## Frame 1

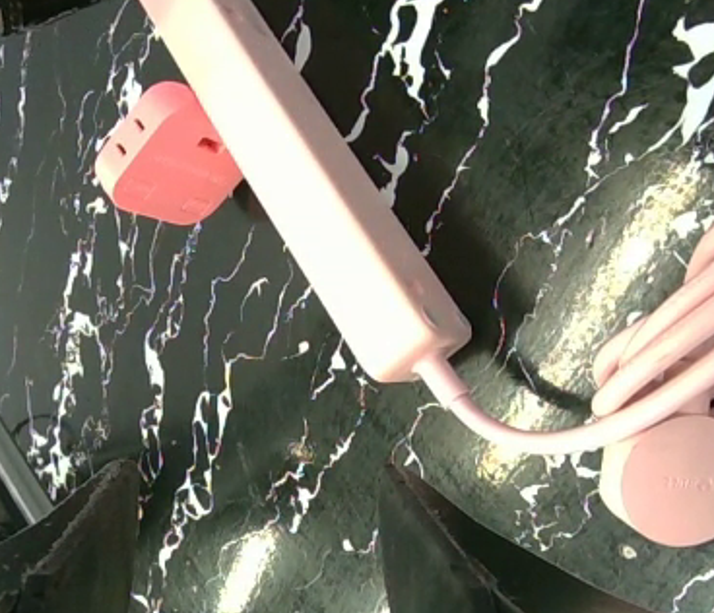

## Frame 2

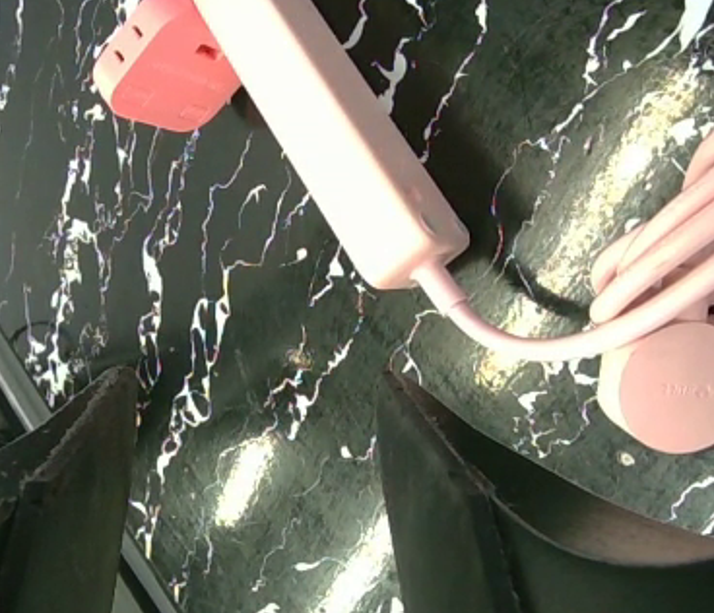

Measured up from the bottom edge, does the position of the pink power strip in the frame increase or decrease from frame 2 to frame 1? decrease
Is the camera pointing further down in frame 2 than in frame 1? yes
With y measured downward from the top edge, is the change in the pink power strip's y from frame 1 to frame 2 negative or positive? negative
